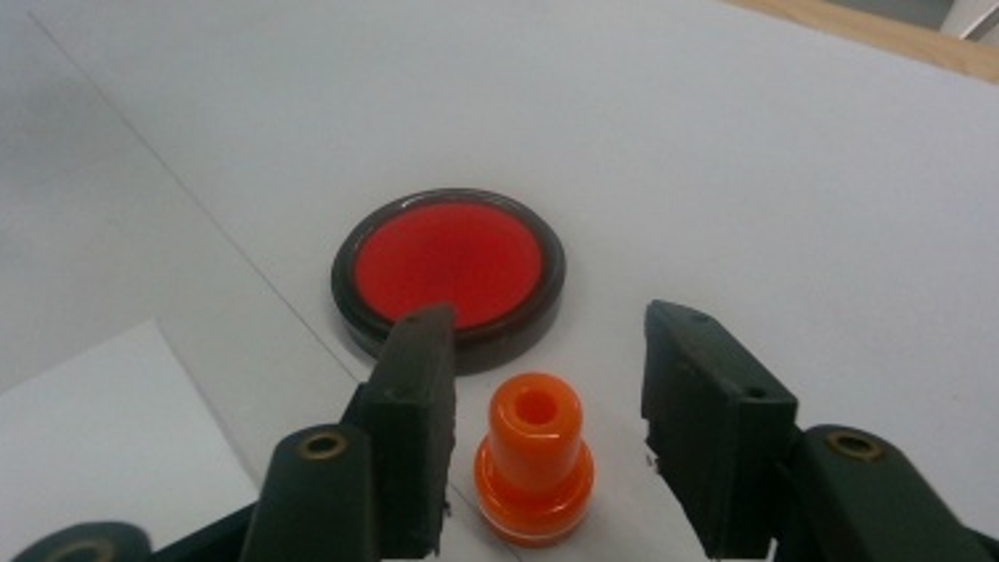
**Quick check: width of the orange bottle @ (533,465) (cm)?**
Approx. 2.5cm

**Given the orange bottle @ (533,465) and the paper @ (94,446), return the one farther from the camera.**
The paper

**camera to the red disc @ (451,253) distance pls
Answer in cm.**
Approx. 17.5cm

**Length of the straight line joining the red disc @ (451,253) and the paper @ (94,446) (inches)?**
Approx. 4.3in

